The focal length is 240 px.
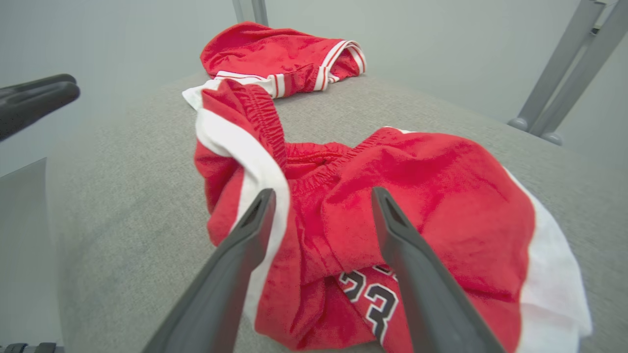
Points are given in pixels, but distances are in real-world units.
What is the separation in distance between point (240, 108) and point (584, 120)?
0.64m

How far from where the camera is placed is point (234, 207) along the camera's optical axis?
0.12m

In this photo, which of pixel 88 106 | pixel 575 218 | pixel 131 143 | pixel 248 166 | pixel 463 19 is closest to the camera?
pixel 248 166

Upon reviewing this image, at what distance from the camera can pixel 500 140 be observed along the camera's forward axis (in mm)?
267

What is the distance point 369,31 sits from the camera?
2.272ft

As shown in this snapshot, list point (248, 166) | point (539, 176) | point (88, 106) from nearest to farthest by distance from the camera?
point (248, 166) → point (539, 176) → point (88, 106)

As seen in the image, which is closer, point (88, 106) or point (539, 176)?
point (539, 176)

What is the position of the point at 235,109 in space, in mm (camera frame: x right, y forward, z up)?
(-45, 138, 38)

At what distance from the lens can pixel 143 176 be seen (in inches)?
10.35

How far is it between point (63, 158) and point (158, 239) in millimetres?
257

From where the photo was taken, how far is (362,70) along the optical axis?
0.41 metres

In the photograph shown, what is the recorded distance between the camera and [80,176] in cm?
28.6

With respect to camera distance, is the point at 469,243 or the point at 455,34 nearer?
the point at 469,243

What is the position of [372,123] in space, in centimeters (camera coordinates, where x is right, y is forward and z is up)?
(7.0, 29.0, 6.2)

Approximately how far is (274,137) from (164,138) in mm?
235

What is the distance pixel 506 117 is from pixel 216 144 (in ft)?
2.15

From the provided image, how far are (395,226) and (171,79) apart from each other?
1.08 m

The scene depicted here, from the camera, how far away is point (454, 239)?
0.13 meters

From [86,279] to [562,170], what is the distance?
45.4 centimetres

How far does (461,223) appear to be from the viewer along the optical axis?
13.5cm

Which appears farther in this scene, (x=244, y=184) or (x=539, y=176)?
(x=539, y=176)

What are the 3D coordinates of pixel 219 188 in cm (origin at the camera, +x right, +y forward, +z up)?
(-5.3, 13.6, -0.7)

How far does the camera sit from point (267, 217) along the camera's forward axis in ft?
0.31
